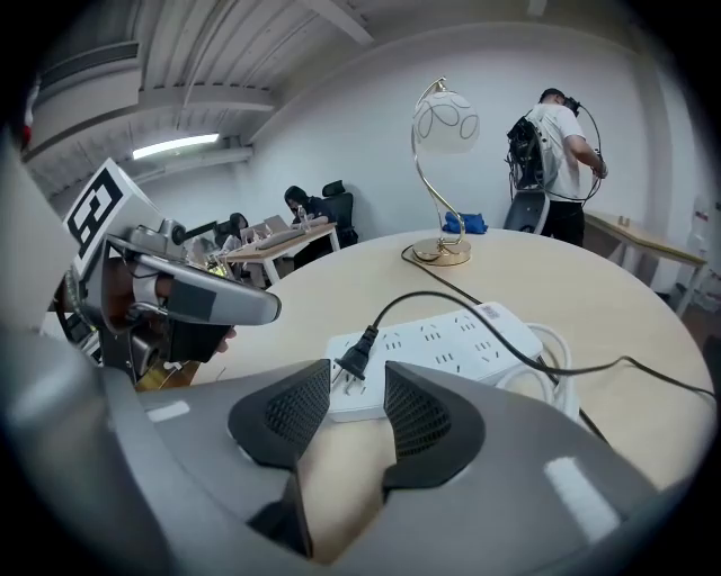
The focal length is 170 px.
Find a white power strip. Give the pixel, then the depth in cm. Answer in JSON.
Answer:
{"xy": [451, 335], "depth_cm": 15.4}

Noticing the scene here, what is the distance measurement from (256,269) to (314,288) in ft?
5.605

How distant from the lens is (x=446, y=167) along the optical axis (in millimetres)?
1217

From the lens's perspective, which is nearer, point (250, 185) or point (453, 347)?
point (453, 347)

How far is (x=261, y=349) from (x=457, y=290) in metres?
0.335

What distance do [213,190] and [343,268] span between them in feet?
11.923

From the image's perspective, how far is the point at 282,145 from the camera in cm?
191.1

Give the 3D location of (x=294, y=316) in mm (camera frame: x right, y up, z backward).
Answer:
(-122, -62, -296)

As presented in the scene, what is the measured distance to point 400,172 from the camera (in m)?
1.448

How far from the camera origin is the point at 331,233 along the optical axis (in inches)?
56.25

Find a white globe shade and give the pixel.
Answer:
[444, 123]

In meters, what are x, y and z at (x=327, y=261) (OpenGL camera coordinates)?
(-0.107, 0.068, -0.525)

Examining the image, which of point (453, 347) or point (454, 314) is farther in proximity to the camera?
point (454, 314)

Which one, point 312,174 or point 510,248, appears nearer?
point 510,248

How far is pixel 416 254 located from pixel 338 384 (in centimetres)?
34.8

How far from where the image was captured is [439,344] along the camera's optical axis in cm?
14.8

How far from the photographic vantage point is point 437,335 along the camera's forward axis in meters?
0.159

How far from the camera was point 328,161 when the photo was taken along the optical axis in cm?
173.4

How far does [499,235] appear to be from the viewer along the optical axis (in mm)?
458
